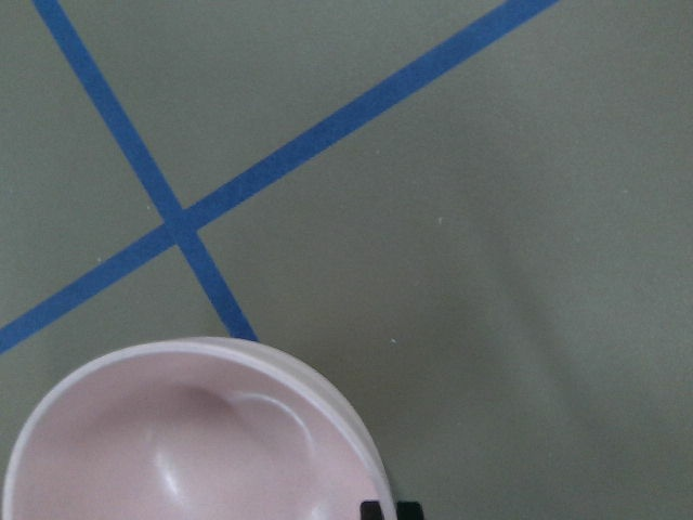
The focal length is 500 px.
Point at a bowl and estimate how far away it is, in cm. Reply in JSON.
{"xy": [196, 428], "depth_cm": 19.5}
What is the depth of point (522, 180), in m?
0.181
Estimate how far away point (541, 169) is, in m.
0.180
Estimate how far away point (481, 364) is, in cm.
19.1
